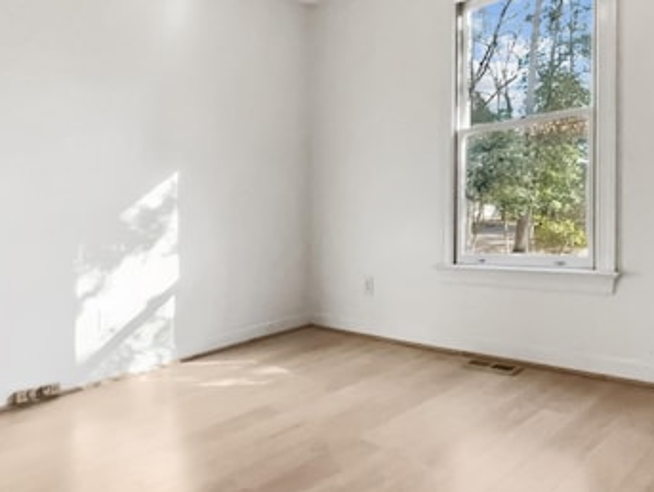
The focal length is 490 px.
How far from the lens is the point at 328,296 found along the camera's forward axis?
3.77 metres

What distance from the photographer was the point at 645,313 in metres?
2.31

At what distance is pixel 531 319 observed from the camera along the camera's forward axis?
8.83 ft

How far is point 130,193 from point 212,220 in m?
0.57

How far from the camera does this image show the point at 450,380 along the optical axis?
99.3 inches

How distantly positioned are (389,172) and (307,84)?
1064 mm

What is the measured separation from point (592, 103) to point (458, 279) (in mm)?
1182

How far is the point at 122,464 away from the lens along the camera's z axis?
5.82 feet

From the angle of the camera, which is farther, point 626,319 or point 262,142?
point 262,142

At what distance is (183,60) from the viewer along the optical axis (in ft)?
10.1

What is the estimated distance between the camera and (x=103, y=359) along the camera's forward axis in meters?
2.73

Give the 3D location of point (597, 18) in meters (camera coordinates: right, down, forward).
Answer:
(1.34, -1.12, 2.41)

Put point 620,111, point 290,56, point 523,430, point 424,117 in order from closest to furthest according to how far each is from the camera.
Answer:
1. point 523,430
2. point 620,111
3. point 424,117
4. point 290,56

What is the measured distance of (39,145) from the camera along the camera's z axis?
8.13 feet

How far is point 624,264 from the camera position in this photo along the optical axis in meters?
2.36

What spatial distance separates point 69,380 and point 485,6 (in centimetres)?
315

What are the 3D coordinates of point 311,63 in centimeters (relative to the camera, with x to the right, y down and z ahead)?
(-12, -141, 381)

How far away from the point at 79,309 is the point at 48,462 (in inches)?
39.0

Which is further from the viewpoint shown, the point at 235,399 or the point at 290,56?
the point at 290,56

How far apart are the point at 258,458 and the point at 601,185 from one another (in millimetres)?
2012

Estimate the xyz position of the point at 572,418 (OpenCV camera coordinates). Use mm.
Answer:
(1004, 703, 2007)

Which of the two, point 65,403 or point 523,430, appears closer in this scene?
point 523,430

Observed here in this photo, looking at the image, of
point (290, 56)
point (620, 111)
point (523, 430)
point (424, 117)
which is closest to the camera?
point (523, 430)
